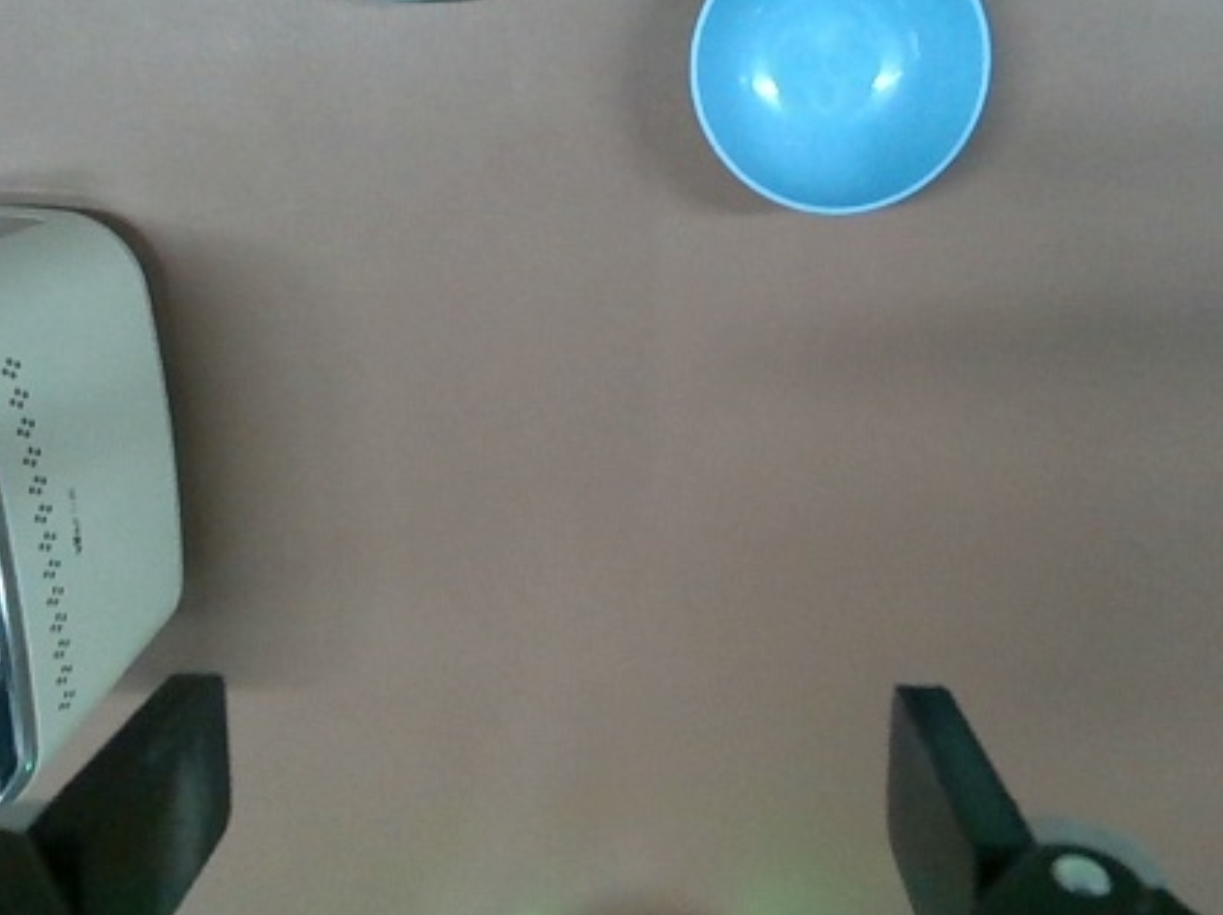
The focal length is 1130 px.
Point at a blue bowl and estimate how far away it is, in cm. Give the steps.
Pixel: (843, 33)
Endpoints: (692, 63), (989, 63)
Size in pixels = 989 - 692 = 297 px
True size ≈ 13.5 cm
Distance = focal length × true size / size in pixels = 1130 × 13.5 / 297 = 51.4 cm
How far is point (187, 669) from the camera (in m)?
0.670
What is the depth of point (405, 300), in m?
0.606
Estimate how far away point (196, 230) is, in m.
0.601
